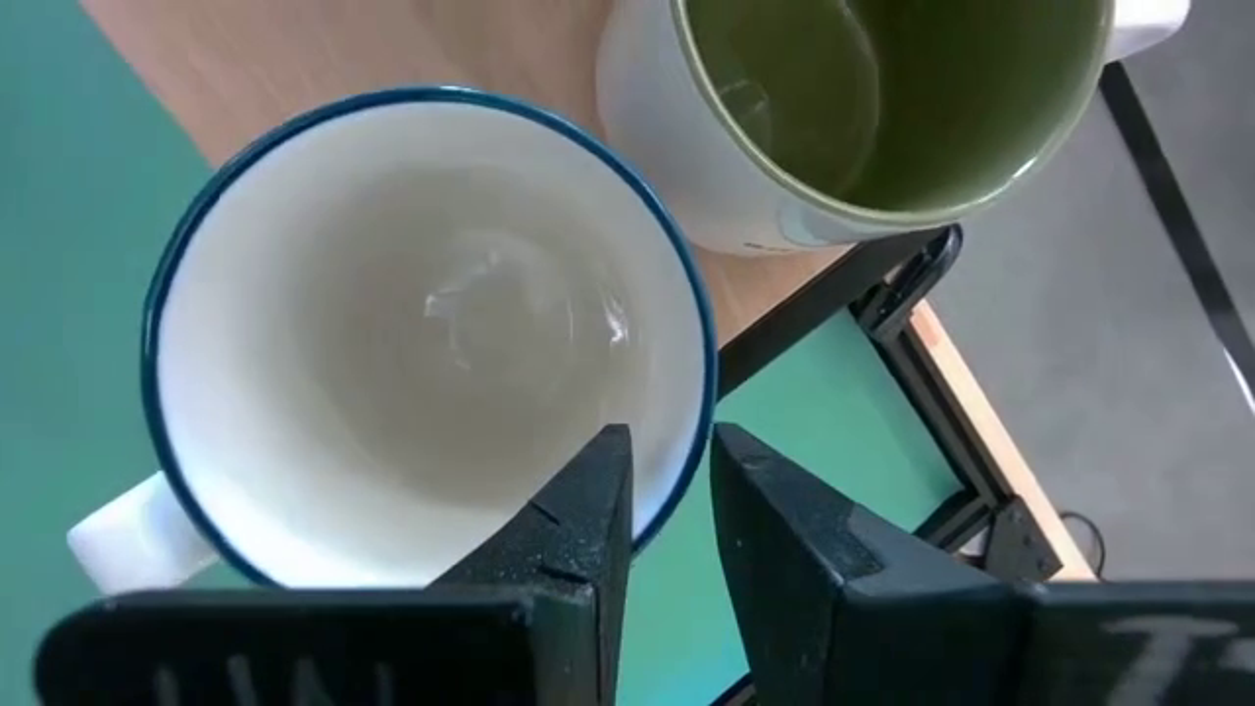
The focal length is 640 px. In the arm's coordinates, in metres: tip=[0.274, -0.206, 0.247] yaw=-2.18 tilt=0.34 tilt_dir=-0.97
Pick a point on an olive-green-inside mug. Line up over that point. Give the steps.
Olive-green-inside mug: at (885, 99)
Spot straight below the gripper: (678, 454)
Error right in the image ≈ 0.087 m
Error up in the image ≈ 0.099 m
Image right, in the arm's axes = (cos(yaw), sin(yaw)) = (cos(-2.18), sin(-2.18)) = (-0.572, -0.820)
Image up, in the arm's axes = (-sin(yaw), cos(yaw)) = (0.820, -0.572)
Move = error right × image right + error up × image up = 0.087 × (-0.572, -0.820) + 0.099 × (0.820, -0.572) = (0.031, -0.128) m
New position = tip + move = (0.274, -0.206) + (0.031, -0.128) = (0.305, -0.334) m
Length of the move = √(0.031² + (-0.128)²) = 0.132 m
Lined up to begin with (within 0.02 m)? 0.132 ≥ 0.02, so no
